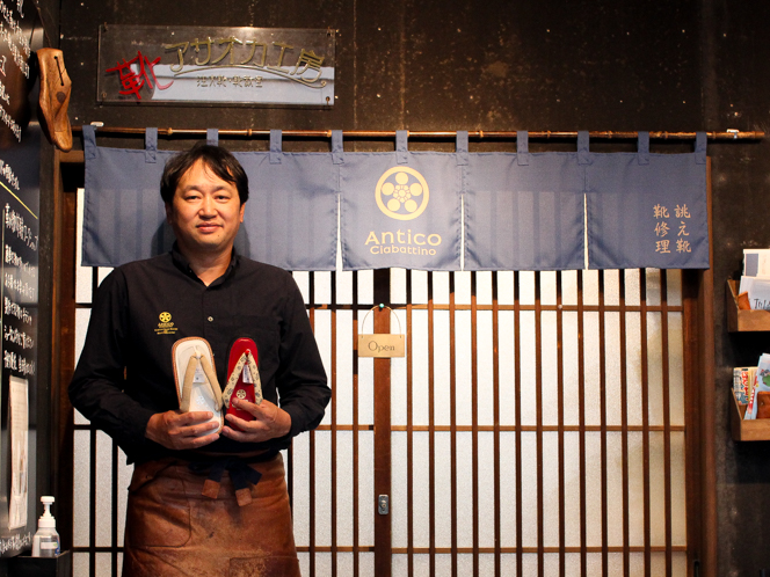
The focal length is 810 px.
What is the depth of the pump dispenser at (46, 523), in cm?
291.6
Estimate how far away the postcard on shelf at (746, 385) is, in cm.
403.1
